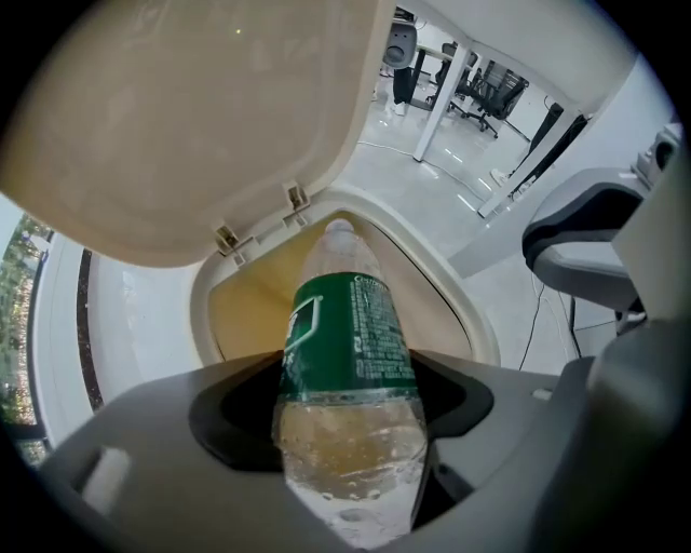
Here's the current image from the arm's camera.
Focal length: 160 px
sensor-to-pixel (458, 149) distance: 38.5 inches
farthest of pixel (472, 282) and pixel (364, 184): pixel (364, 184)
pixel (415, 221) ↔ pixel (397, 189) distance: 7.7 inches
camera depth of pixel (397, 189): 27.7 inches
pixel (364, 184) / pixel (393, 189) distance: 5.5 inches
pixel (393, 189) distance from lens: 27.6 inches
